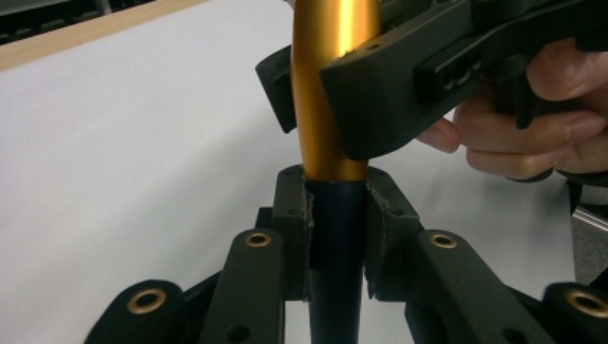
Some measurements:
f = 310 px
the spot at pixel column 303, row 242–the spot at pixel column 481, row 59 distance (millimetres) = 63
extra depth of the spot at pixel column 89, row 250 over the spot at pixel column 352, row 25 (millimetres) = 120
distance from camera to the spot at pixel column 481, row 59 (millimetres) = 76
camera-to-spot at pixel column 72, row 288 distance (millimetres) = 174
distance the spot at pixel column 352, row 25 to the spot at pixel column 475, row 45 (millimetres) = 31
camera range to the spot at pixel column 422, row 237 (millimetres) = 73
